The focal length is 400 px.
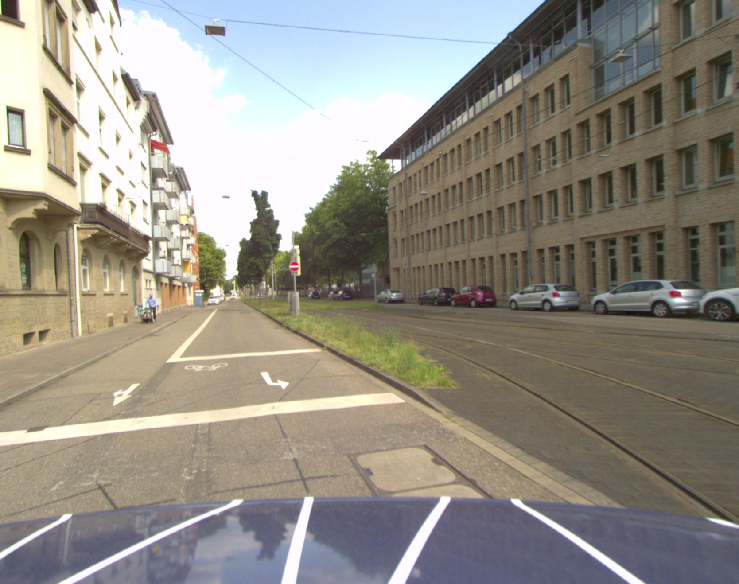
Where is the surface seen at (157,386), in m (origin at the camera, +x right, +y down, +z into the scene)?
(-4.05, 1.80, 7.11)

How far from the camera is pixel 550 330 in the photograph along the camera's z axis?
13858 millimetres

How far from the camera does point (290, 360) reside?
9.60 m

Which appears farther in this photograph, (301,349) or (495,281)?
(495,281)

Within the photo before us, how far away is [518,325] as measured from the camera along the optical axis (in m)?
15.8

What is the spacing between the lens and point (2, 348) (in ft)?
31.1

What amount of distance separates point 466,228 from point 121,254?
1057 inches

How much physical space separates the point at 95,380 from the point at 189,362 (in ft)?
7.15

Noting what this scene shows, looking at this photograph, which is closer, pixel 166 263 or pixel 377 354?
pixel 377 354

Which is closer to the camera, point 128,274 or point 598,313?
point 598,313

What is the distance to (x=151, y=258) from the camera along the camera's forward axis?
29.5 metres

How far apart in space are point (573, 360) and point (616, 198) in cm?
1763

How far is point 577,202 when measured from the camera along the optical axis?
83.6ft

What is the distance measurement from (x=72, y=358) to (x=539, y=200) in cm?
2808

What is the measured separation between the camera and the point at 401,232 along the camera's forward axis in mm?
48809

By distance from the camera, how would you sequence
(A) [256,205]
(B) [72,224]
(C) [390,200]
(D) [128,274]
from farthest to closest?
(C) [390,200] > (A) [256,205] > (D) [128,274] > (B) [72,224]

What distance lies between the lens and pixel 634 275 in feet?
75.9

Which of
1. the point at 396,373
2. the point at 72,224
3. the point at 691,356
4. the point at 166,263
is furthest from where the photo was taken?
the point at 166,263

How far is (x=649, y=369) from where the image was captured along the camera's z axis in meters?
7.96

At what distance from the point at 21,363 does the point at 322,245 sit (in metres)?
49.5

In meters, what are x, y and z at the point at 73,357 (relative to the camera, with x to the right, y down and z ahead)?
(-8.52, 1.87, 10.38)

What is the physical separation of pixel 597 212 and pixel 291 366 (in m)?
21.8

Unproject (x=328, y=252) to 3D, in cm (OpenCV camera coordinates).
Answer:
(-580, -518, 5287)
